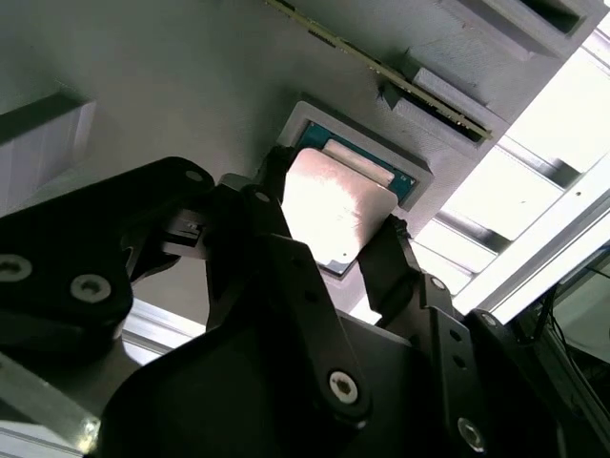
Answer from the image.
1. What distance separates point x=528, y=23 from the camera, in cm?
10.2 cm.
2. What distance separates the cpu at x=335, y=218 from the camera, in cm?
14.8 cm.
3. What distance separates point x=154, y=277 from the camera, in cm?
19.0 cm.
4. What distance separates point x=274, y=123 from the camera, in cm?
14.5 cm.
